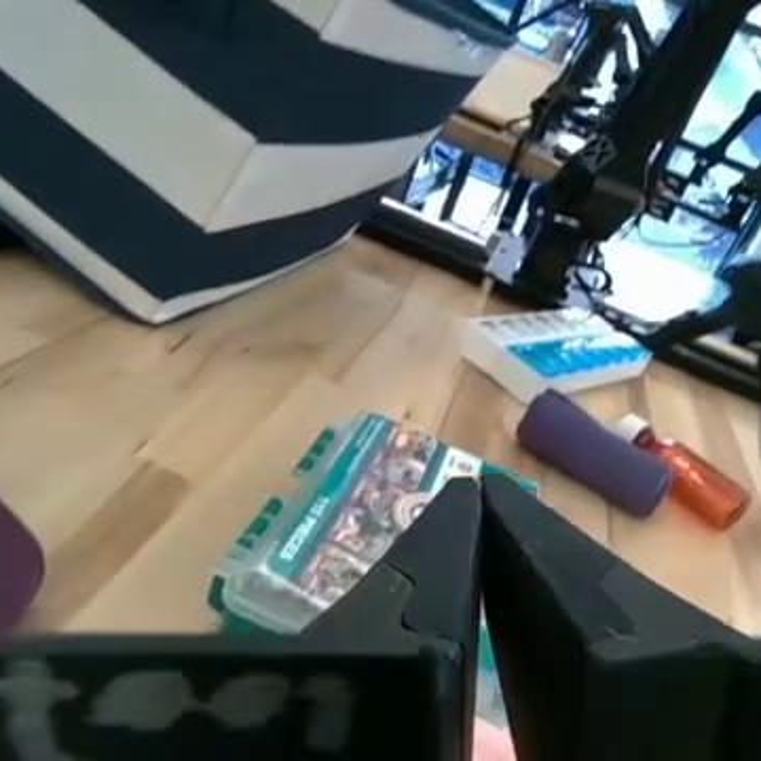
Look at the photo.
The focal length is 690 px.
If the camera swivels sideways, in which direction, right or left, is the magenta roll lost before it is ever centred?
Left.
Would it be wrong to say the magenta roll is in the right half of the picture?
No.
